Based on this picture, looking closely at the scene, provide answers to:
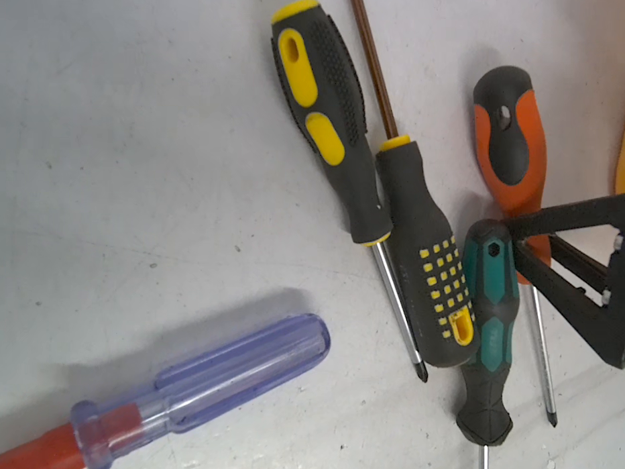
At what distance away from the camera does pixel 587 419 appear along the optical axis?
286mm

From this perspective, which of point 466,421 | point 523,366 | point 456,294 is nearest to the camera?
point 456,294

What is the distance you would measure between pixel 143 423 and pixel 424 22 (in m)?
0.185

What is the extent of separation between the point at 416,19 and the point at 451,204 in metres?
0.081

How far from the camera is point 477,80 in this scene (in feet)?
0.717

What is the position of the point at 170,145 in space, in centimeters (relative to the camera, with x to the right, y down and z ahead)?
(-4.5, -2.7, 15.5)

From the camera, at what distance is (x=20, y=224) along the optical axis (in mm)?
138

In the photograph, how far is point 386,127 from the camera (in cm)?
19.1

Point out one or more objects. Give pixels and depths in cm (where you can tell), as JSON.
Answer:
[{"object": "green screwdriver", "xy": [489, 323], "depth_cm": 19.6}, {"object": "clear purple screwdriver", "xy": [206, 377]}]

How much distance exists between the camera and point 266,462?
0.578 ft

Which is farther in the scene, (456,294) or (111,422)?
(456,294)

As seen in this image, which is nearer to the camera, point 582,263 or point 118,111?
point 118,111

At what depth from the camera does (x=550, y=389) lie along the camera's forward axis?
0.259 meters

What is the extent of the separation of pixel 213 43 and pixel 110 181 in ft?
0.179

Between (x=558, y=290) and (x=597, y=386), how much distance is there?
16.7cm

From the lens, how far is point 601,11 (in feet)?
0.872

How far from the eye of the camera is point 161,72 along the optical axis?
0.153 meters

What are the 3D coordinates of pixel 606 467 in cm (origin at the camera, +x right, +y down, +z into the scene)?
(21.6, 16.1, 30.2)
